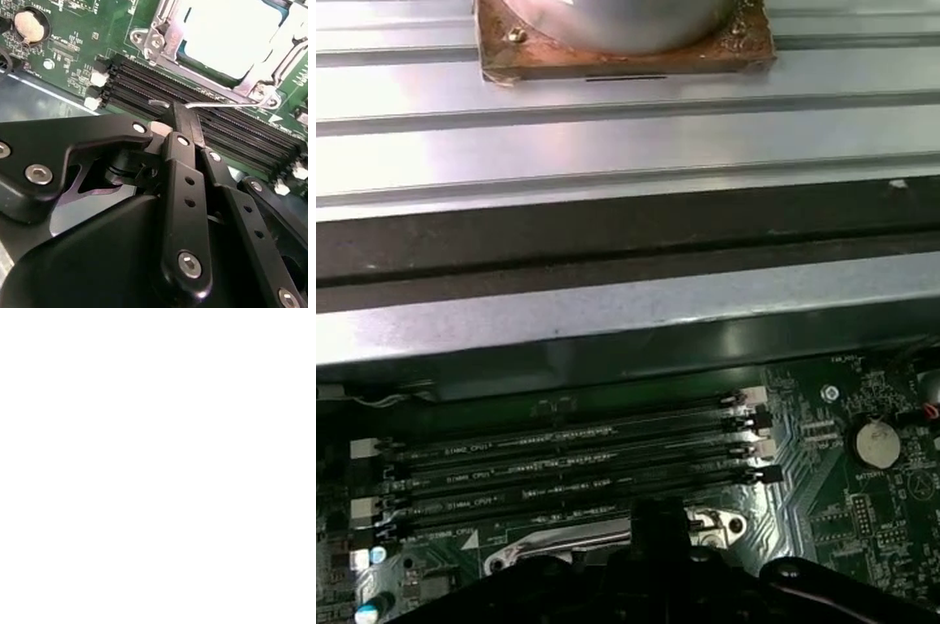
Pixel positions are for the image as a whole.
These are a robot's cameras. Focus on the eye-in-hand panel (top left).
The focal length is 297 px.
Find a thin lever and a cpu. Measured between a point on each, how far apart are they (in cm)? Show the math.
Thin lever: at (227, 104), depth ≈ 19.4 cm
Cpu: at (233, 25), depth ≈ 15.7 cm
Offset in the image plane ≈ 3.9 cm
Depth offset = 19.4 - 15.7 = 3.7 cm
Straight-line distance = √(offset in the image plane² + depth offset²) = √(3.9² + 3.7²) = 5.4 cm
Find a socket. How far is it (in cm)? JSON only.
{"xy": [152, 36], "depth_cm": 17.4}
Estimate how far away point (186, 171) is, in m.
0.10
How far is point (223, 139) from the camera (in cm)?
21.4
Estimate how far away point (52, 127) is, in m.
0.09
